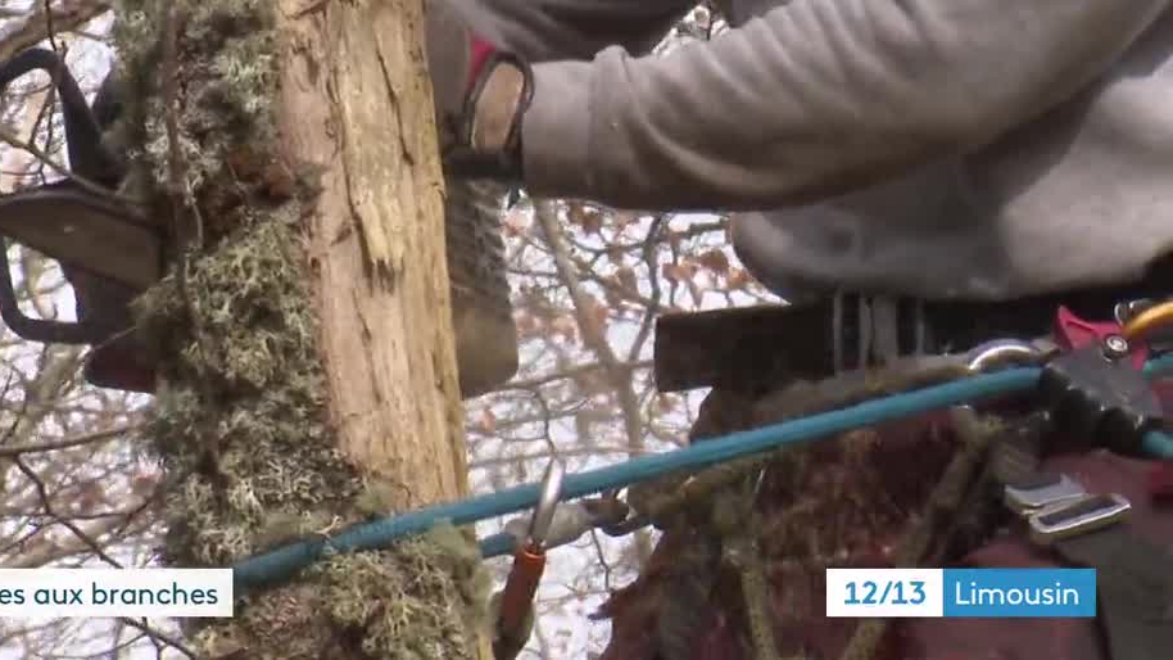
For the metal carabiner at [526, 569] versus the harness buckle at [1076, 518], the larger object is the metal carabiner.
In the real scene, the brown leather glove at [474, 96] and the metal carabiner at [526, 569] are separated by one foot, point to point.
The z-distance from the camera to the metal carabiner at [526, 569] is five feet.
